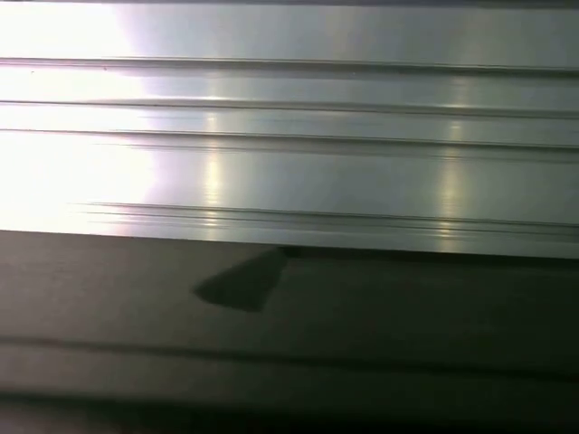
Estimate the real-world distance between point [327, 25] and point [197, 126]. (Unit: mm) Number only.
90
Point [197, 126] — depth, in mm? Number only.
208
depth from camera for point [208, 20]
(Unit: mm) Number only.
196
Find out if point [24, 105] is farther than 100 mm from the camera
yes
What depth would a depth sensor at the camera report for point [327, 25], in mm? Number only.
192
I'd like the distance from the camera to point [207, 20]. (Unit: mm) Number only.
196
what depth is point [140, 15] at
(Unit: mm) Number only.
198
